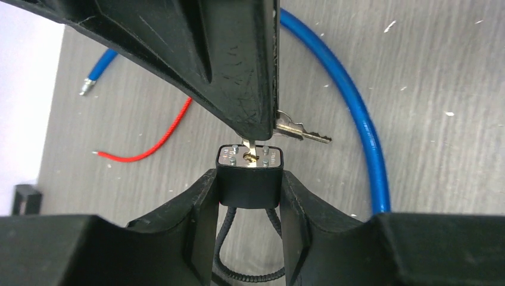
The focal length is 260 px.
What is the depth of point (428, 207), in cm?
17.1
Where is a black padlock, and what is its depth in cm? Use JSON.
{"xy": [249, 186], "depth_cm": 12.8}
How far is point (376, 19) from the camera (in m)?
0.196
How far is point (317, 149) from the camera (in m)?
0.212
